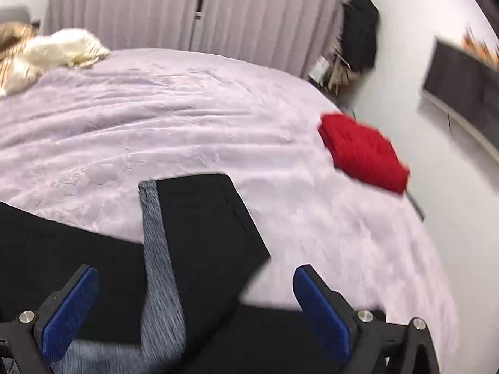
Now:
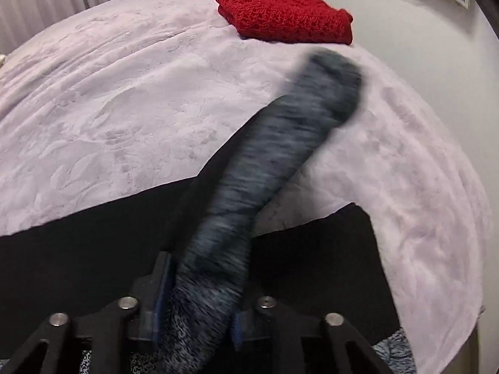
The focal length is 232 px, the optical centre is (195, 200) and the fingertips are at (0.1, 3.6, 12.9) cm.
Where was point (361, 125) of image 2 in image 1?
[391, 264]
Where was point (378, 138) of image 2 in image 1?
[398, 274]
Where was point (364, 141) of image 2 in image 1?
[390, 274]
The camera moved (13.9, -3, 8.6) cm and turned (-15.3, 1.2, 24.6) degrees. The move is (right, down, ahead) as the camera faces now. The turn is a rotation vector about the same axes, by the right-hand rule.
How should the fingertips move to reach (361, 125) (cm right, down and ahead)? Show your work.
Match in image 1: (391, 264)
Lens distortion: too large to triangulate
Depth ~ 18.2 cm
Right of the camera ~ 16.9 cm
Down from the camera ~ -7.7 cm
Offset = (right, down, depth) - fingertips = (16.9, -7.7, 18.2) - (0.1, 3.6, 12.9) = (16.8, -11.3, 5.3) cm
Would closing now pinch that exact spot? no
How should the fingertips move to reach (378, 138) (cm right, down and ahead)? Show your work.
Match in image 1: (398, 274)
Lens distortion: too large to triangulate
Depth ~ 17.1 cm
Right of the camera ~ 18.2 cm
Down from the camera ~ -6.2 cm
Offset = (right, down, depth) - fingertips = (18.2, -6.2, 17.1) - (0.1, 3.6, 12.9) = (18.1, -9.8, 4.2) cm
Would closing now pinch that exact spot? no
